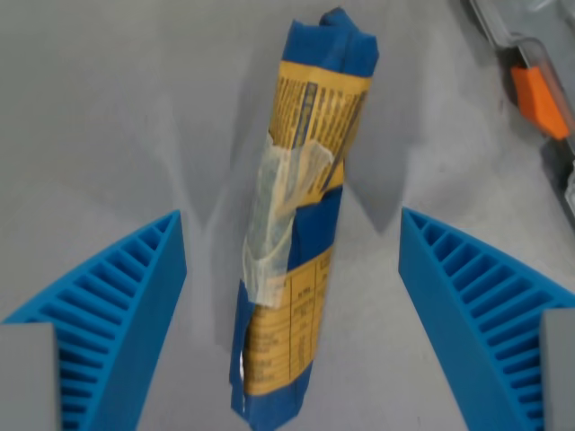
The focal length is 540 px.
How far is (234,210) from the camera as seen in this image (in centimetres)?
21.1

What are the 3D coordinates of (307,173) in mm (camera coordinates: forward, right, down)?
(174, 5, -15)

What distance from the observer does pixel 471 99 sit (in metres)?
0.197

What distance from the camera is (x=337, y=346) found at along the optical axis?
0.770ft

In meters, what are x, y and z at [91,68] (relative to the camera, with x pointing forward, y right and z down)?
(0.190, -0.069, -0.053)

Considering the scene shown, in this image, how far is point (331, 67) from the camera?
0.519 ft

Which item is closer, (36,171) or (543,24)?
(543,24)

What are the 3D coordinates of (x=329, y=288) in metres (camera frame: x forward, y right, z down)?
(0.224, 0.016, 0.028)

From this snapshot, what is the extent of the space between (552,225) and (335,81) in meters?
0.115

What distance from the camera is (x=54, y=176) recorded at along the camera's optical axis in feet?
0.671

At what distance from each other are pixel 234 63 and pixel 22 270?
0.389 ft

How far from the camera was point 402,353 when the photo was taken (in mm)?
237

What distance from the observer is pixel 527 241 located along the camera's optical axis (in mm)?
219

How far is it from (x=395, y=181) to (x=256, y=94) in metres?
0.062

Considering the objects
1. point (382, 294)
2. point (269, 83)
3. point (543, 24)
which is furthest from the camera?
point (382, 294)

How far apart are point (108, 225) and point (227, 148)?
57mm

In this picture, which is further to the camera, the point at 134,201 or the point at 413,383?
the point at 413,383

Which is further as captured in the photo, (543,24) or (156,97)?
(156,97)

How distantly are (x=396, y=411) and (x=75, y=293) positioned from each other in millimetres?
182

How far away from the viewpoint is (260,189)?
0.589ft

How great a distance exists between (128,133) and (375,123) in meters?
0.090

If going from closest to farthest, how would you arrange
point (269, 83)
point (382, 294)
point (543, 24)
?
point (543, 24), point (269, 83), point (382, 294)

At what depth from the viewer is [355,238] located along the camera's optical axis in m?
0.216
